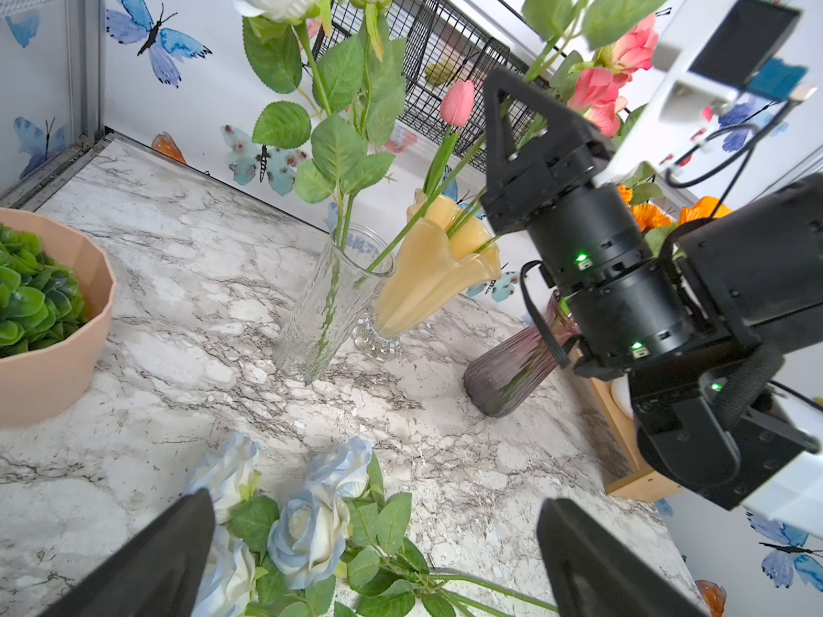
Prompt: Which side of the frame should the arm head for if it wants to touch the broad green leaf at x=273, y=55: right or left?
Response: left

Prompt: Right or left: which direction should I push the broad green leaf to close its gap with the photo's centre line?
Response: right

